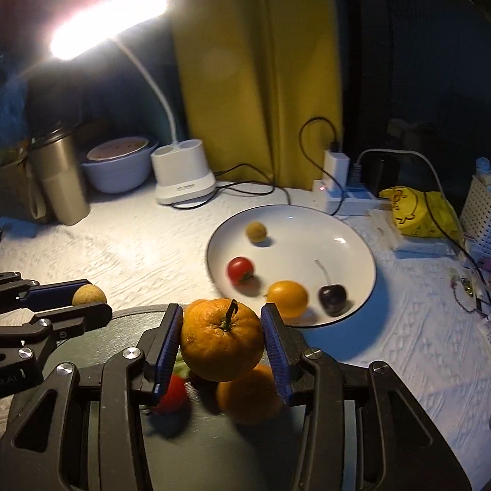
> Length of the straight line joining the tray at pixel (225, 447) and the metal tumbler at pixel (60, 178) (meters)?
roughly 0.381 m
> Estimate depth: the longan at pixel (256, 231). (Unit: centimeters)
Somewhere near 26.4 cm.
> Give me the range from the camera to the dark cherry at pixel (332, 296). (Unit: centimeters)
Its depth is about 18.5 cm.
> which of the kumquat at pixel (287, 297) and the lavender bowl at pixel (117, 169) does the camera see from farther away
I think the lavender bowl.
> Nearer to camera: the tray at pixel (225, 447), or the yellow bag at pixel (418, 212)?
Looks like the tray.
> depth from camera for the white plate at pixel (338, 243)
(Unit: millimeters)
Somewhere near 251 mm.
